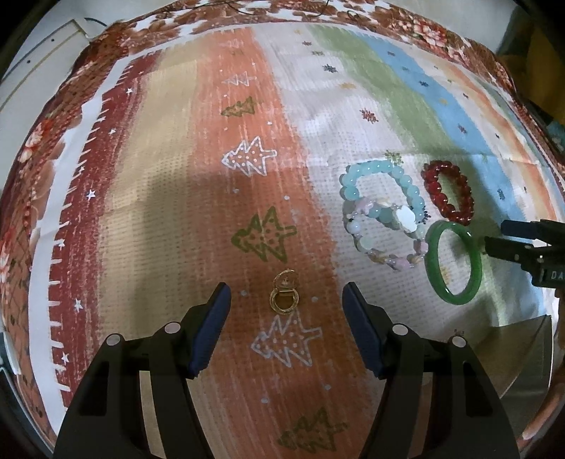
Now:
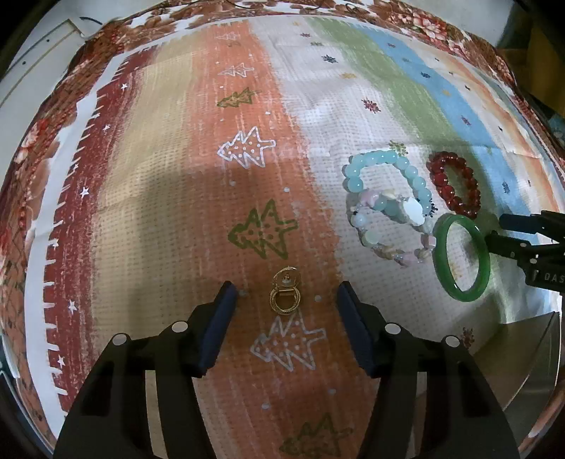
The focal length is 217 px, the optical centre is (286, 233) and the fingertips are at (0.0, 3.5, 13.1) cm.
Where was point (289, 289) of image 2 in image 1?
[288, 290]
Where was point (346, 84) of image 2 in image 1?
[345, 94]
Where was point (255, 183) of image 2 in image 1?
[257, 191]
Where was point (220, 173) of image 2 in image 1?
[224, 180]
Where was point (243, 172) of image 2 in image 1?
[246, 180]
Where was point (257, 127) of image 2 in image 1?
[260, 137]
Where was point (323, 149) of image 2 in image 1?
[322, 159]
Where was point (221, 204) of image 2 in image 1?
[225, 210]
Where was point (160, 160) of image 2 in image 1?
[166, 166]
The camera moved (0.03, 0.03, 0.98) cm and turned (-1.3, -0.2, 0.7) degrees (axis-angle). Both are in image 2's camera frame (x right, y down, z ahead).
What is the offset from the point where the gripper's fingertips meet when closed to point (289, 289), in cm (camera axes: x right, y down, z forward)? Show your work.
In image 1: (288, 290)
Lens distortion: small
Without the rotation = (288, 290) rotated by (1.3, 0.2, -0.7) degrees = (289, 285)
Shift in y = 285 - 289 = -4 px, too small to triangulate
Estimated depth ≈ 12.2 cm
Right of the camera = (x - centre x) × depth / focal length = (289 - 286) × 12.2 / 217 = 0.2 cm
Down from the camera = (y - centre y) × depth / focal length = (289 - 233) × 12.2 / 217 = 3.1 cm
Offset = (right, down, depth) - fingertips = (0.2, 3.1, 12.2) - (0.0, 3.5, 13.1) = (0.2, -0.4, -0.9) cm
Would closing now pinch that exact spot? yes
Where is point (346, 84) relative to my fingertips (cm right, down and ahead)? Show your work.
In image 1: (345, 94)
Lens distortion: too large to triangulate
Estimated depth ≈ 19.5 cm
Right of the camera ≈ 6.7 cm
Down from the camera ≈ -16.7 cm
Offset = (right, down, depth) - fingertips = (6.7, -16.7, 19.5) - (0.0, 3.5, 13.1) = (6.7, -20.2, 6.4) cm
Would closing now pinch that exact spot? no
